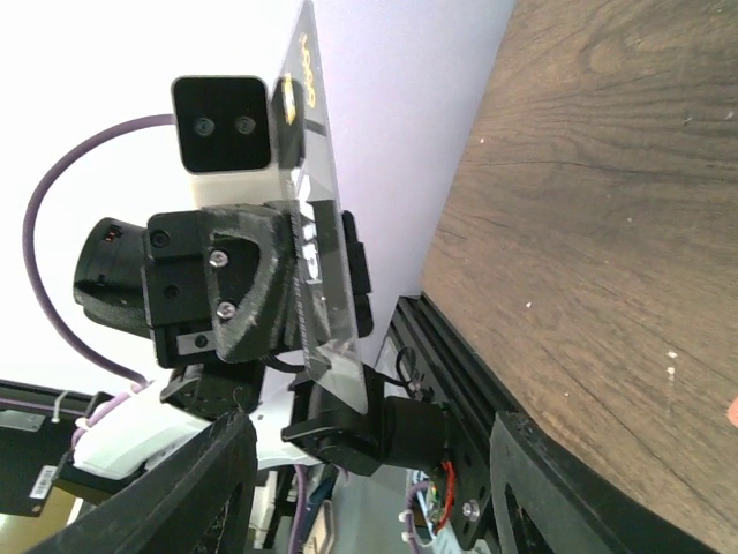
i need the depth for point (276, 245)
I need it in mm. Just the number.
132

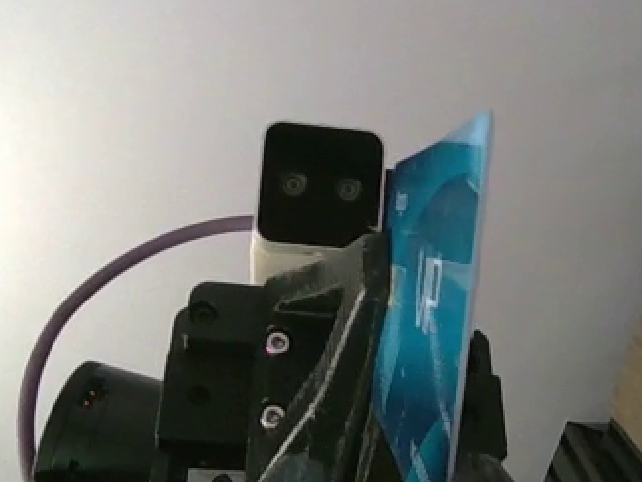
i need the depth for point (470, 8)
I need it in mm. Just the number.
622

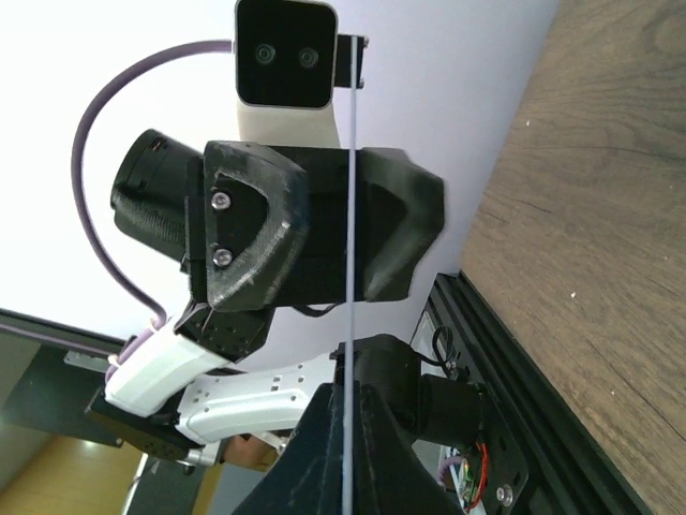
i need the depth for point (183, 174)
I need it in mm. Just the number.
239

